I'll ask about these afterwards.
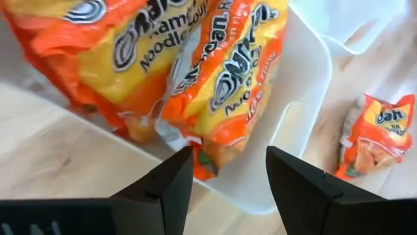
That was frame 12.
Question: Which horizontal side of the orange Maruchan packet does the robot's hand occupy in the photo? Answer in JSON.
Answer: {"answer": "left"}

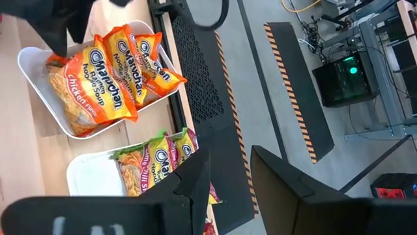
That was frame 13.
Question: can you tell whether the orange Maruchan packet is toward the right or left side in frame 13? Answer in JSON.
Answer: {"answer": "left"}

